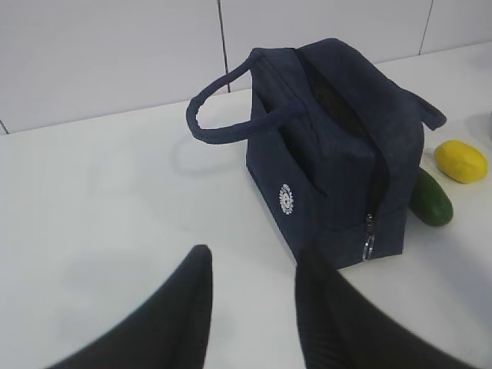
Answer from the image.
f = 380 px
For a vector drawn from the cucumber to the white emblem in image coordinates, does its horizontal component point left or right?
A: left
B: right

A

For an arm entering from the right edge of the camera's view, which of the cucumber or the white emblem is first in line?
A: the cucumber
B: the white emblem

A

